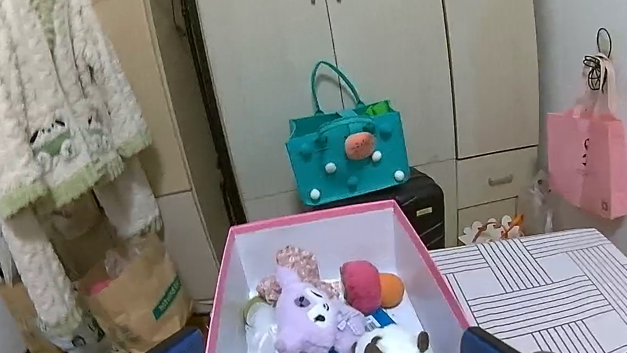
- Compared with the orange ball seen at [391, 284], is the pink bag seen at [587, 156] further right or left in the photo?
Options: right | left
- right
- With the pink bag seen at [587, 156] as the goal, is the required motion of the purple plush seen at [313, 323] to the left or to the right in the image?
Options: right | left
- right
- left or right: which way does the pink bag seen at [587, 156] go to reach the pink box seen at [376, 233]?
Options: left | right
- left
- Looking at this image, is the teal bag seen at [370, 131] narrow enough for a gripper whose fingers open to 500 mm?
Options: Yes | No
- Yes
